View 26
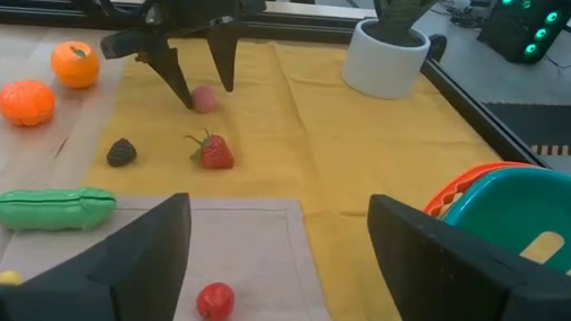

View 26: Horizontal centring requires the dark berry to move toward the right.
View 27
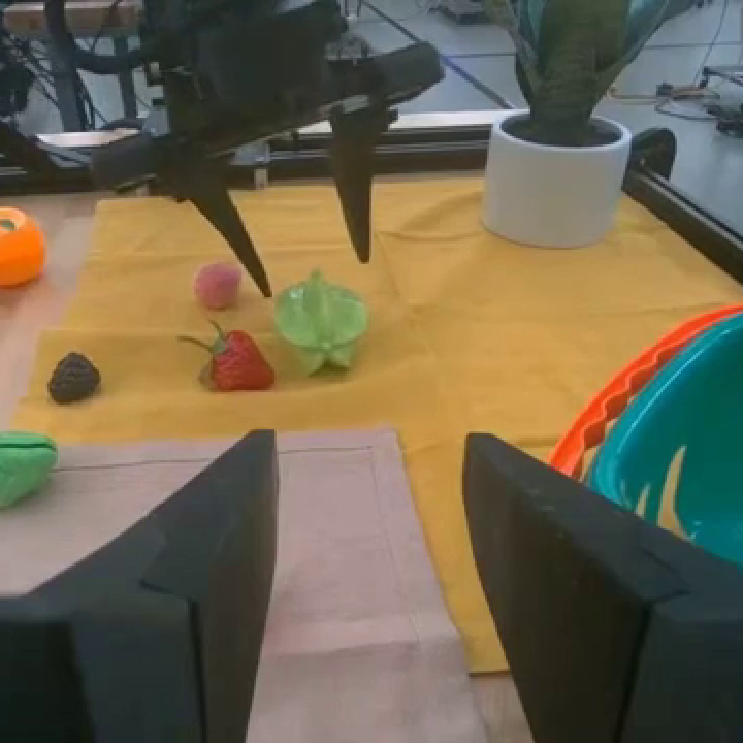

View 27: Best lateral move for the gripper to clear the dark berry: right.
